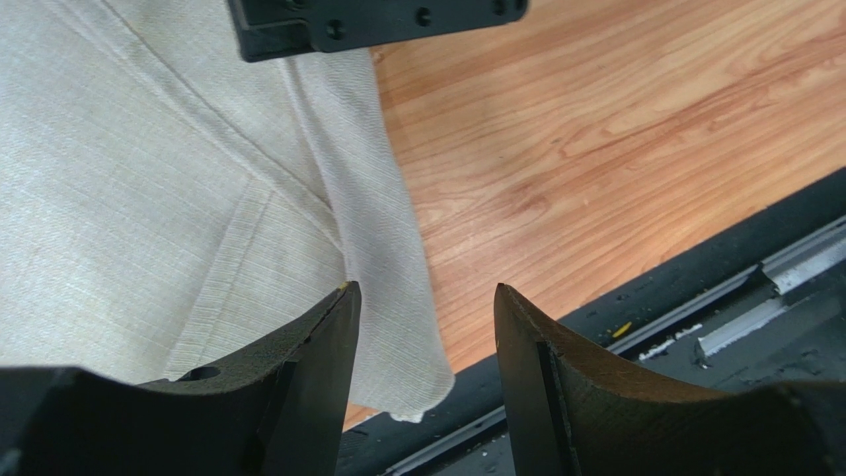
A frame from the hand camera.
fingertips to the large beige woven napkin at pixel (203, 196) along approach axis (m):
0.046
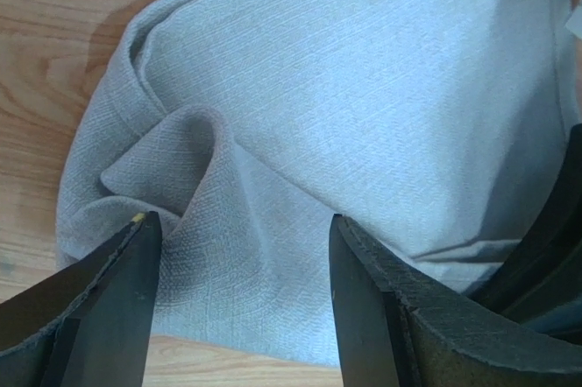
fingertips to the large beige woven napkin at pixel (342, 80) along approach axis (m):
0.075
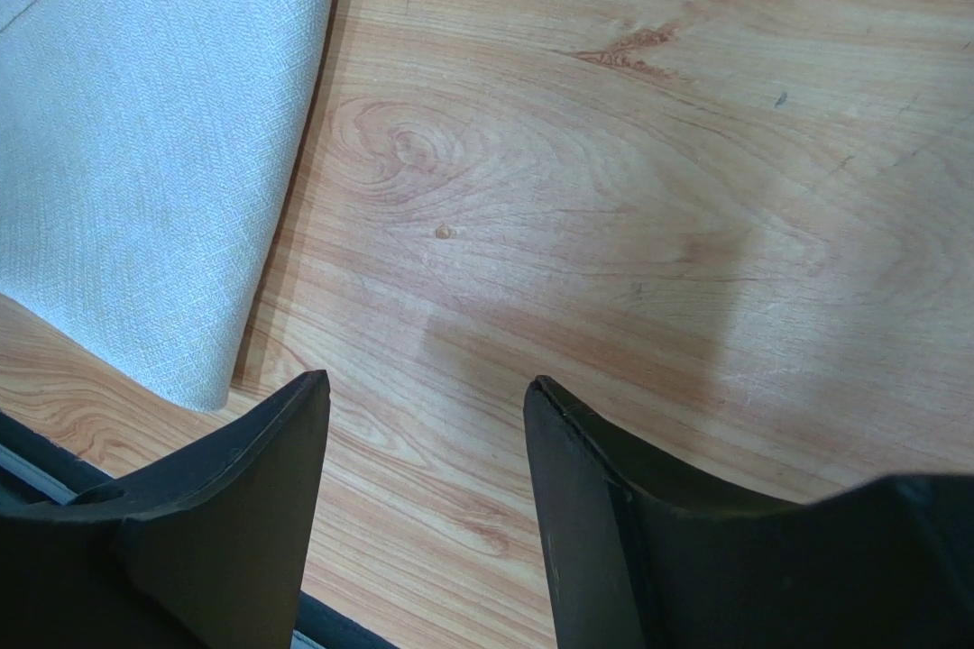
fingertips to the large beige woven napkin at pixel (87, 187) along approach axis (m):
0.092
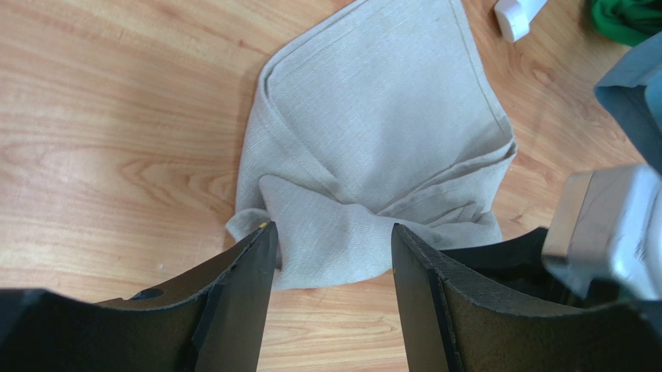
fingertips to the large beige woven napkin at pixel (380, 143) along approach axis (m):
0.104
